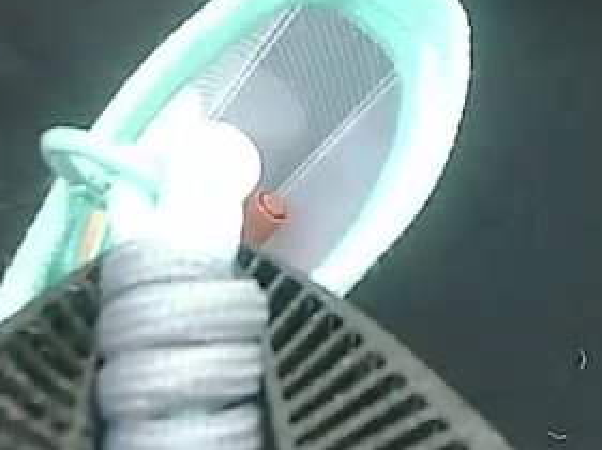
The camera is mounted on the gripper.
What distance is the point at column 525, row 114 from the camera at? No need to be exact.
Roughly 17 inches.
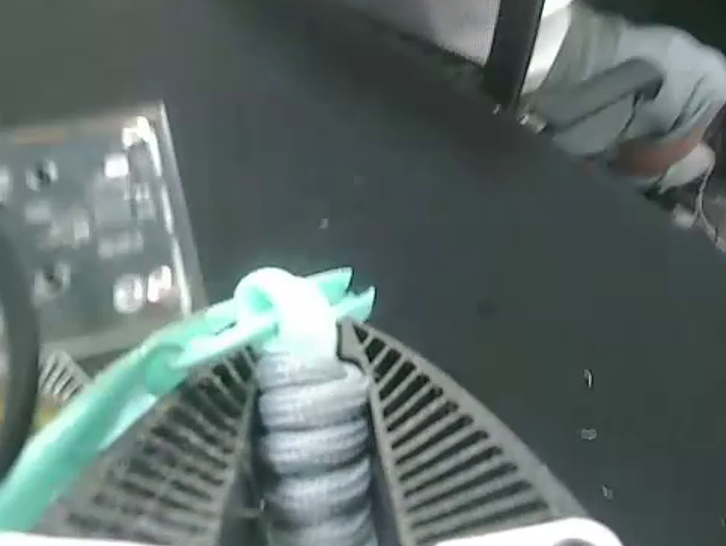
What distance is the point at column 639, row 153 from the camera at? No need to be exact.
Roughly 48 inches.
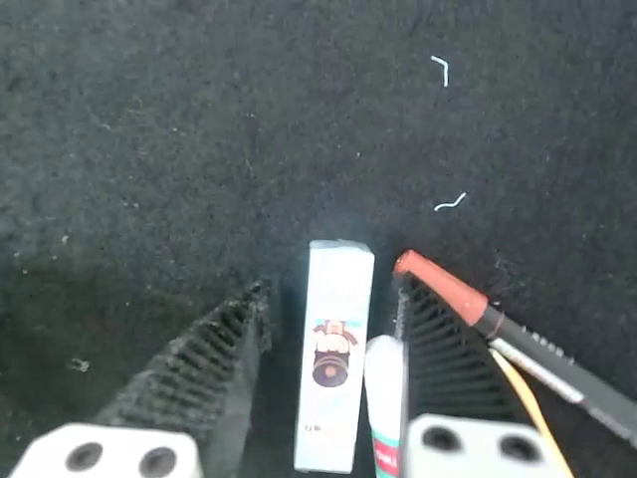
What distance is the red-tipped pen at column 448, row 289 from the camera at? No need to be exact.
Roughly 5 inches.
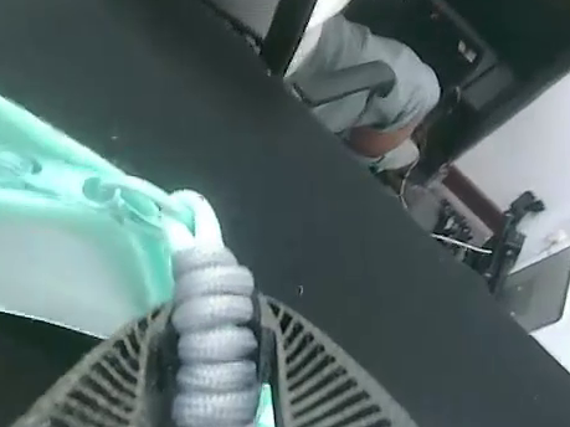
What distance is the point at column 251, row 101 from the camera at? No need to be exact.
Roughly 20 inches.
